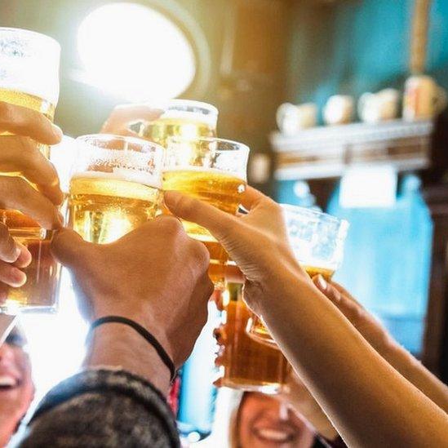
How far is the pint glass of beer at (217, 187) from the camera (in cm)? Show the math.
Opposite edges: (230, 139), (216, 287)
Actual span ≈ 26.7 cm
Span in pixels = √((230 - 216)² + (287 - 139)²) = 149 px
Focal length ≈ 680 px
Distance from the camera = focal length · actual span / span in pixels = 680 · 26.7 / 149 = 121.9 cm
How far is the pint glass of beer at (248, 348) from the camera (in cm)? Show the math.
Opposite edges: (240, 283), (248, 391)
Actual span ≈ 23.5 cm
Span in pixels = √((248 - 240)² + (391 - 283)²) = 108 px
Distance from the camera = focal length · actual span / span in pixels = 680 · 23.5 / 108 = 148.0 cm
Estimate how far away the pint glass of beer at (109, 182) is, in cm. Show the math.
Opposite edges: (107, 134), (107, 243)
Actual span ≈ 17.9 cm
Span in pixels = 243 - 134 = 109 px
Distance from the camera = focal length · actual span / span in pixels = 680 · 17.9 / 109 = 111.7 cm
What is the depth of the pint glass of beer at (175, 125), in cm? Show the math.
Opposite edges: (131, 128), (219, 112)
Actual span ≈ 18.7 cm
Span in pixels = √((219 - 131)² + (128 - 112)²) = 89 px
Distance from the camera = focal length · actual span / span in pixels = 680 · 18.7 / 89 = 142.9 cm
